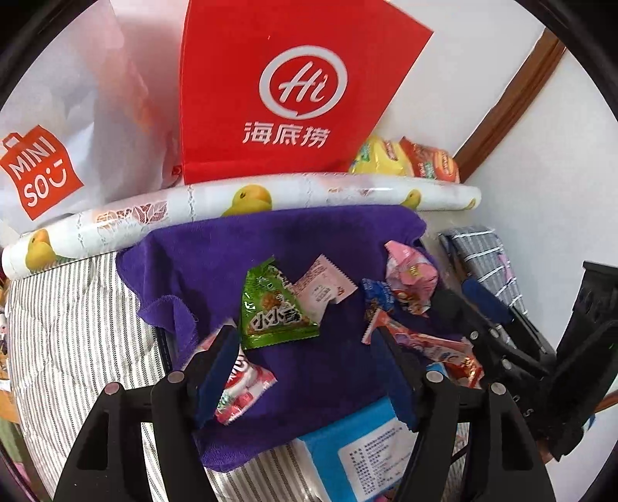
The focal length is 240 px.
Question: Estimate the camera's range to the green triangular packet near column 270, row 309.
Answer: roughly 196 millimetres

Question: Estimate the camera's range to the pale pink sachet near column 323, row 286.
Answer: roughly 233 millimetres

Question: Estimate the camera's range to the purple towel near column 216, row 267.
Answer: roughly 225 millimetres

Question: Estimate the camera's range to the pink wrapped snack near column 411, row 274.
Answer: roughly 222 millimetres

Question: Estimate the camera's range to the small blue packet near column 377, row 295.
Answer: roughly 258 millimetres

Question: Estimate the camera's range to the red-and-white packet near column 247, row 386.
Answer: roughly 176 millimetres

